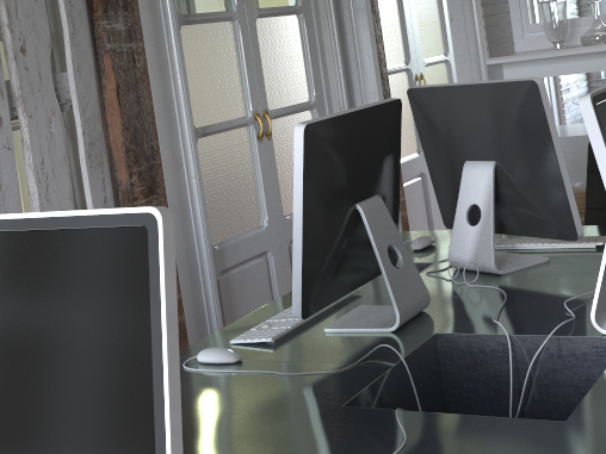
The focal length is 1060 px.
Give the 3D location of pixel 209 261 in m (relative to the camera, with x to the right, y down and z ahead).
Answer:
(-0.32, 0.12, 3.69)

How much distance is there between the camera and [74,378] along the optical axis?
1.30m

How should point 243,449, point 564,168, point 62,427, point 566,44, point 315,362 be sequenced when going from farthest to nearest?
point 566,44 → point 564,168 → point 315,362 → point 243,449 → point 62,427

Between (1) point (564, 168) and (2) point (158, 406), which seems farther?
(1) point (564, 168)

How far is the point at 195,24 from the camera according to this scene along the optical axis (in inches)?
149

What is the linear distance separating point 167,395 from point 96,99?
2.22 metres

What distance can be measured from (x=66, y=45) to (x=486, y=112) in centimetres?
134

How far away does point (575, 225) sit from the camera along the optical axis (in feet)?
8.59

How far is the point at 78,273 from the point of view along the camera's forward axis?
4.23 ft

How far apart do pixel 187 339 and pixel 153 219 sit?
2435 millimetres

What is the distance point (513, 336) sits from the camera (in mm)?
2205

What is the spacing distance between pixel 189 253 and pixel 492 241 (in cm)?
128

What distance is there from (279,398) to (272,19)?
8.27 ft

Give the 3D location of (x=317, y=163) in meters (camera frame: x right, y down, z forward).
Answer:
(0.03, -0.13, 2.20)

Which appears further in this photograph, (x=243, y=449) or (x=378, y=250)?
(x=378, y=250)

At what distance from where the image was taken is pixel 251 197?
4079mm

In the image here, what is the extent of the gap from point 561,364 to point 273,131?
2.26m

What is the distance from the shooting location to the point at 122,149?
3.36 meters

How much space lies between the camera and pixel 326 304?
2.34m

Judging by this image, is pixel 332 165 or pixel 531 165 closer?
pixel 332 165

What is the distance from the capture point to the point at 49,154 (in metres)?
3.13

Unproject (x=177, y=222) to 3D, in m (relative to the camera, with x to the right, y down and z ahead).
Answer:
(-0.42, -0.02, 3.58)

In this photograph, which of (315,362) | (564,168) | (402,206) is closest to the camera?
(315,362)
